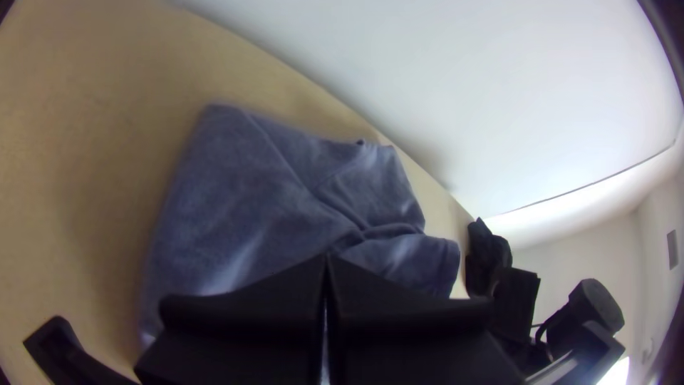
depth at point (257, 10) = 28 centimetres
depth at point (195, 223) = 13 centimetres
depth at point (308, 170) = 21 centimetres
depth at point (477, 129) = 47 centimetres
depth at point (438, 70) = 35 centimetres
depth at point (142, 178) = 13 centimetres
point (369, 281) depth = 7 centimetres
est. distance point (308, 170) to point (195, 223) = 11 centimetres
